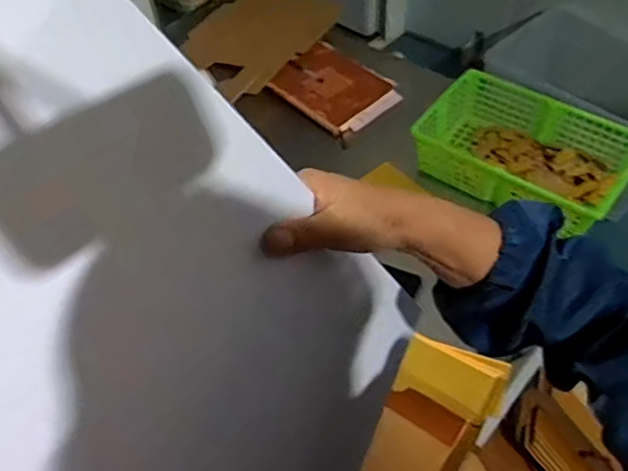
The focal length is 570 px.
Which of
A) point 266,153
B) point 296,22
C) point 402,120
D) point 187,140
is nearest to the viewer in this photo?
point 187,140

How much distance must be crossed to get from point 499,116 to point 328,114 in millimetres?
328

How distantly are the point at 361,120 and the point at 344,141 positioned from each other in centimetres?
6.3

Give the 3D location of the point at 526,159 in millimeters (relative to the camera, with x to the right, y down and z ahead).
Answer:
(383, -136, 1041)

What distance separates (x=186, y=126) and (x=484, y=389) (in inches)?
25.42

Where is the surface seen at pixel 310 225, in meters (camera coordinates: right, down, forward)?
(-0.002, -0.006, 0.355)

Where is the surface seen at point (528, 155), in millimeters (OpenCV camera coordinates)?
(386, -144, 1042)

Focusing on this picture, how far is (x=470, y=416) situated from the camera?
0.634 metres

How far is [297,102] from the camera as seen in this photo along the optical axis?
1.175 meters

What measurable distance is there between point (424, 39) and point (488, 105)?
1327 mm

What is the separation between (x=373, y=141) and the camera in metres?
1.140

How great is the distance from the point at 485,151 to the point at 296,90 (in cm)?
40.2

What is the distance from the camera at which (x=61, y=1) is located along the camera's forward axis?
22.5 cm

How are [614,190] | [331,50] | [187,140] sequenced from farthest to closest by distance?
[331,50] > [614,190] > [187,140]

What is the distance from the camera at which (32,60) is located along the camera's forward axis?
222mm

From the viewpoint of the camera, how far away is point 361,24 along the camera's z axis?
7.664ft

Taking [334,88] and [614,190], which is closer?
[614,190]

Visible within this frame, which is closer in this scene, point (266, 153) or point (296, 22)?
point (266, 153)

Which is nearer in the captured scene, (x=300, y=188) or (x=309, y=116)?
(x=300, y=188)

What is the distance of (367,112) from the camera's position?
116.4cm

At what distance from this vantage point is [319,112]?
1.157 m

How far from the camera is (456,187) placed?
1030mm

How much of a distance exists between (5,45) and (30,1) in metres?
0.020
